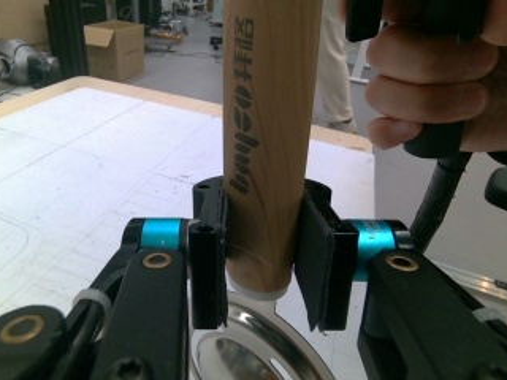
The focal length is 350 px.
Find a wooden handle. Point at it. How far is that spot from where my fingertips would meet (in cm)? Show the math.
Where the fingertips would meet: pixel (254, 212), depth ≈ 11.4 cm
Wooden handle: pixel (270, 135), depth ≈ 8.4 cm
Ahead = object depth − fingertip depth = 8.4 − 11.4 = -3.0 cm
Right of the fingertips ≈ 0.1 cm
Down from the fingertips ≈ -2.1 cm
Total distance = √(ahead² + right² + down²) = √((-3.0)² + 0.1² + (-2.1)²) = 3.7 cm
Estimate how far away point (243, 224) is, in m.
0.10
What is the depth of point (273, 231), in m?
0.09
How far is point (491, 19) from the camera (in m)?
0.10
